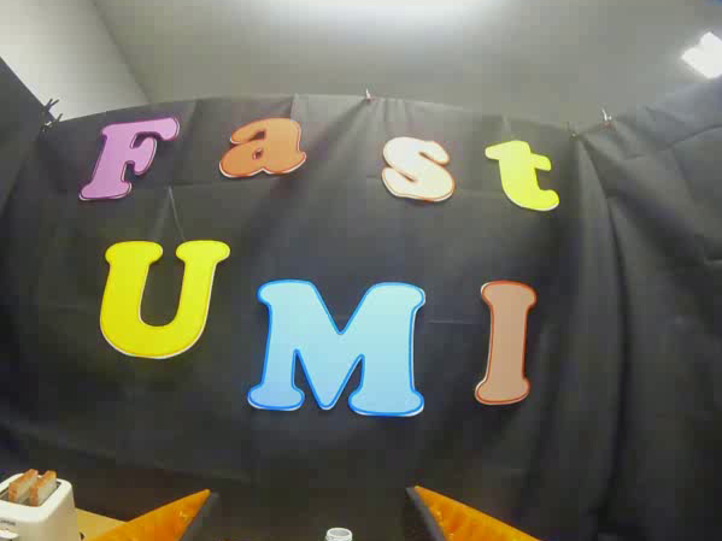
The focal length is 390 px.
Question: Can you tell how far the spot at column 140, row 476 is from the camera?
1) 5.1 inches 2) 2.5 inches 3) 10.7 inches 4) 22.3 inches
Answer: 4

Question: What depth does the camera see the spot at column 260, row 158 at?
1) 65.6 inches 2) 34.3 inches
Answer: 2

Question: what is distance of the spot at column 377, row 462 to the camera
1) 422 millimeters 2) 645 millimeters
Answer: 2

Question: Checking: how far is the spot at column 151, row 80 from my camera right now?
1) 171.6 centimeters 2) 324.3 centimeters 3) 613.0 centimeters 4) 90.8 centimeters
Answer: 1

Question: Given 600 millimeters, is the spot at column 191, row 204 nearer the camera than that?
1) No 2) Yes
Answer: 1

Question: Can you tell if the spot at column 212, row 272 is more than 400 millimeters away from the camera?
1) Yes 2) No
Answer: 1

